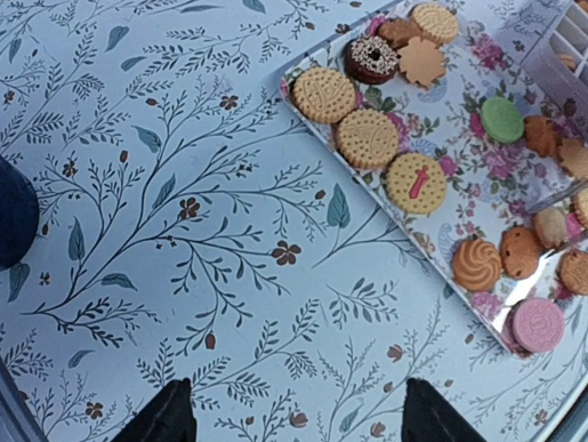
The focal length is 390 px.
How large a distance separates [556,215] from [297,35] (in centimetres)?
27.0

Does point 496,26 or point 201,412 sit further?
point 496,26

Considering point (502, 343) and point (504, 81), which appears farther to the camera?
point (504, 81)

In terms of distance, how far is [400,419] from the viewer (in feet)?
0.805

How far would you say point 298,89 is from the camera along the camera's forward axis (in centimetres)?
28.4

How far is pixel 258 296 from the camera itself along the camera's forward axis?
26.0 centimetres

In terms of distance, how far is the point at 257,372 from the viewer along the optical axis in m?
0.247

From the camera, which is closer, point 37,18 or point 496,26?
point 37,18

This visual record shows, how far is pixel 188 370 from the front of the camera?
244mm

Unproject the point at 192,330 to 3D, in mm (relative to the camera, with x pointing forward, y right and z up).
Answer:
(251, -69, -74)

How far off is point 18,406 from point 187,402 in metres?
0.241

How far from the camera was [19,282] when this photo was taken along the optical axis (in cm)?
24.6

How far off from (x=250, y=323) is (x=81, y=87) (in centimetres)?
24.1

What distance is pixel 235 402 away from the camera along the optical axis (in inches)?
9.49

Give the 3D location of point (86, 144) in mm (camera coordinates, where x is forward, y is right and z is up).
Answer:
(276, -166, 59)

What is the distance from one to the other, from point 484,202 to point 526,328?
0.345 feet

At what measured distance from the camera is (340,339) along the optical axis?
25.7 centimetres
